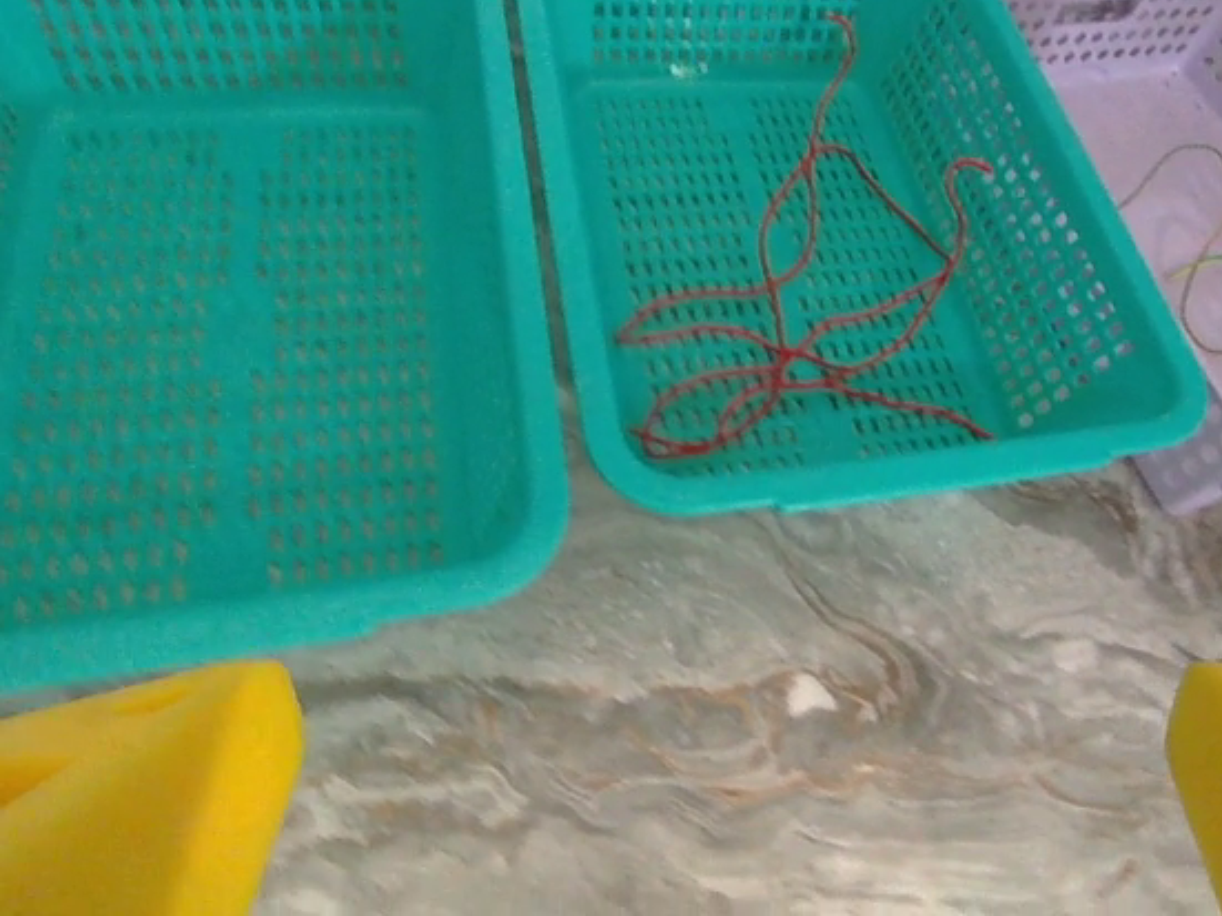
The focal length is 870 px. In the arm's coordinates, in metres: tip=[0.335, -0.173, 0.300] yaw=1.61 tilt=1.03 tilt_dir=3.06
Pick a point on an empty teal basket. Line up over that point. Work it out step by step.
Empty teal basket: pixel (247, 276)
Spot straight below the gripper: (583, 872)
Error right in the picture: about -0.186 m
Error up in the picture: about 0.248 m
Picture right, in the arm's axes = (cos(yaw), sin(yaw)) = (cos(1.61), sin(1.61)) = (-0.039, 0.999)
Picture up, in the arm's axes = (-sin(yaw), cos(yaw)) = (-0.999, -0.039)
Move = error right * picture right + error up * picture up = -0.186 * (-0.039, 0.999) + 0.248 * (-0.999, -0.039) = (-0.240, -0.195) m
Goal = tip + move = (0.335, -0.173) + (-0.240, -0.195) = (0.095, -0.368) m
Distance to move = sqrt((-0.240)^2 + (-0.195)^2) = 0.309 m
Lined up before the move (within 0.02 m)? 0.309 >= 0.02, so no
